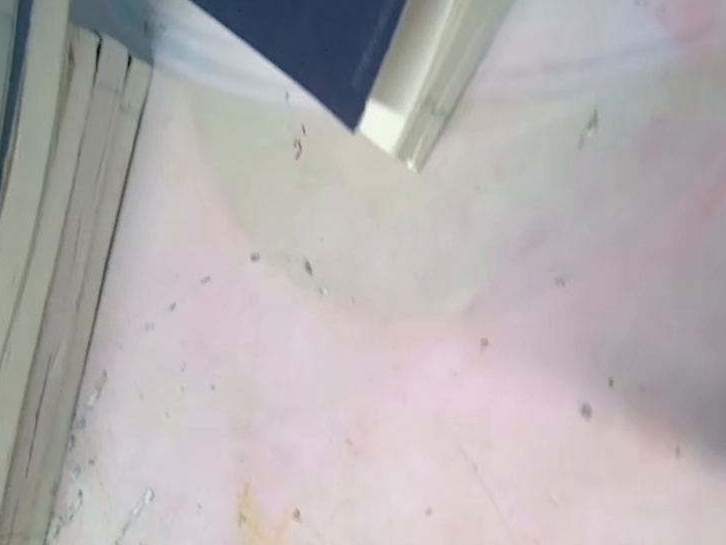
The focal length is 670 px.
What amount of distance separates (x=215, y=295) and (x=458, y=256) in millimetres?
89

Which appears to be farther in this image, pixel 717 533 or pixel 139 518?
pixel 139 518

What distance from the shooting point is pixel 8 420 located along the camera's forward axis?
24.0cm

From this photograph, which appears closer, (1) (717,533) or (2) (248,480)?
(1) (717,533)

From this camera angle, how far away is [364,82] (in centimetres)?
17.6

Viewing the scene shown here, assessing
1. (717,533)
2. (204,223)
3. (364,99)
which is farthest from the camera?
(204,223)

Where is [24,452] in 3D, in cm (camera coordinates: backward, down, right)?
(-24.8, 6.2, -12.1)

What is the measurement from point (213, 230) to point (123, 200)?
1.82 inches

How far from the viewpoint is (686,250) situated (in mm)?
150

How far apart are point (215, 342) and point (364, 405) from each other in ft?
0.20

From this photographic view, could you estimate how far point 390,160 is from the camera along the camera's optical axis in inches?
7.76

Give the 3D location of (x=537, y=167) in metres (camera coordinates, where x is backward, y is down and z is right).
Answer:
(-0.172, -0.023, 0.045)

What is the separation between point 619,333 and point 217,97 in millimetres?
150

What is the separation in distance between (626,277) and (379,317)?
69mm

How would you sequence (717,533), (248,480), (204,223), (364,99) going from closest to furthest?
(717,533), (364,99), (248,480), (204,223)

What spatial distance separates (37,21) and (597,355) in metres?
0.18

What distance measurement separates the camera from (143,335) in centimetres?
24.6

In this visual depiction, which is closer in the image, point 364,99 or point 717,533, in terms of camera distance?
point 717,533

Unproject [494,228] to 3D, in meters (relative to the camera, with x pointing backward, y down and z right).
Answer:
(-0.177, -0.010, 0.035)

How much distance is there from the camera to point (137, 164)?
256 millimetres

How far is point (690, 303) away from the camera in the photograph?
14.8 cm

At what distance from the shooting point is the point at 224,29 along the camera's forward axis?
239mm

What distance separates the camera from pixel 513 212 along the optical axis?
0.17 m
